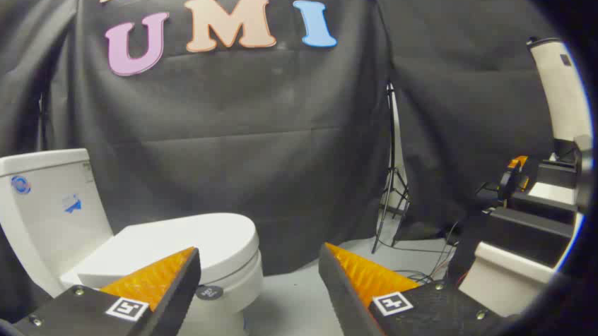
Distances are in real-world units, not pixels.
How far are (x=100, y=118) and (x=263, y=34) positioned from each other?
793 millimetres

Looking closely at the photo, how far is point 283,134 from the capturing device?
2.898 feet

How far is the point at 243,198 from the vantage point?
86.6 cm

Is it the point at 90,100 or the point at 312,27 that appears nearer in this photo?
the point at 90,100

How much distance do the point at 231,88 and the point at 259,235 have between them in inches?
27.03

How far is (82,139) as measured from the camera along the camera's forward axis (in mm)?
632

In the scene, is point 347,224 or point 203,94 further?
point 347,224

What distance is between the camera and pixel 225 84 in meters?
0.803

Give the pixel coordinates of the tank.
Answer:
[46, 210]

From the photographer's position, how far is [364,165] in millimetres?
1053

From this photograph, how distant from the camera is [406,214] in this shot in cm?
120.1

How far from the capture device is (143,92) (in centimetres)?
70.8

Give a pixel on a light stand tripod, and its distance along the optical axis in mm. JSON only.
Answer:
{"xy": [392, 182], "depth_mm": 1250}

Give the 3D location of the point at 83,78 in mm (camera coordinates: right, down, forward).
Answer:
(-897, -452, 589)

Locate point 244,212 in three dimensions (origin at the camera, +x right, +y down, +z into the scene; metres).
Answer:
(-0.211, 0.204, 0.877)

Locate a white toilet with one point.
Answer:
[198, 282]

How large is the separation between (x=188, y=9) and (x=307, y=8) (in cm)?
54.5

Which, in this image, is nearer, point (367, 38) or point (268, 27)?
point (268, 27)

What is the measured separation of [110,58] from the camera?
628 mm

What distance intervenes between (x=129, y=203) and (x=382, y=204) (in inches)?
53.44
